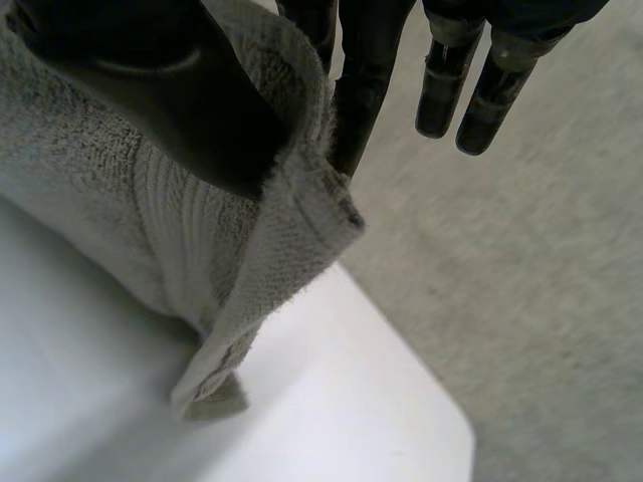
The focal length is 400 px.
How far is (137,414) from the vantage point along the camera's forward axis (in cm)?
31.6

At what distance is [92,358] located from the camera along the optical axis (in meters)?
0.323

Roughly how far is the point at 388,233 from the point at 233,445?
1.569 ft

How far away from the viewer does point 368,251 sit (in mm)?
760

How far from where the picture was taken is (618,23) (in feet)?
1.817

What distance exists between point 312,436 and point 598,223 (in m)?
0.524

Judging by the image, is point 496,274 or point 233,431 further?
point 496,274

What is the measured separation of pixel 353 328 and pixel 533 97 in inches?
18.15

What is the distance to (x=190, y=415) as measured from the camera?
0.332m

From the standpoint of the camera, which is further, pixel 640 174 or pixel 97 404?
pixel 640 174

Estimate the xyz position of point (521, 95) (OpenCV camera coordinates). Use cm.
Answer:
(31.8, -22.2, 61.3)

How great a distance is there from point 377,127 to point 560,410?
0.580 meters

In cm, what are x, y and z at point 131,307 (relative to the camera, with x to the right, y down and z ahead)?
(-17.9, 6.7, 37.8)

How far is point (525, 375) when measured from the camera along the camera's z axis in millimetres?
676

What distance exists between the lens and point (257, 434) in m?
0.380

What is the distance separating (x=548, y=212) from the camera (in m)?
0.625

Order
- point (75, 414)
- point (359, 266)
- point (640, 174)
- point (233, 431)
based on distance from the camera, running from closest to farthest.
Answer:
1. point (75, 414)
2. point (233, 431)
3. point (640, 174)
4. point (359, 266)
